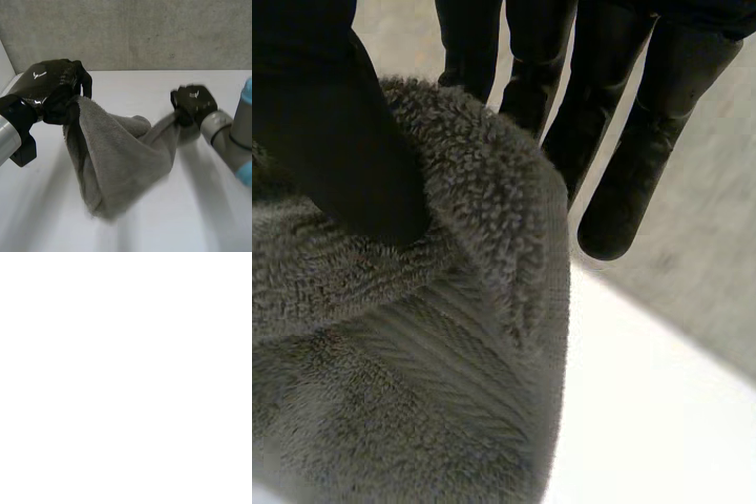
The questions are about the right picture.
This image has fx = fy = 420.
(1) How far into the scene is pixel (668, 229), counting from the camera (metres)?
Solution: about 0.571 m
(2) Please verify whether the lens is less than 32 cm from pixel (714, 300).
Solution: nope
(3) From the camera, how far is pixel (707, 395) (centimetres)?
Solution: about 48.8 cm
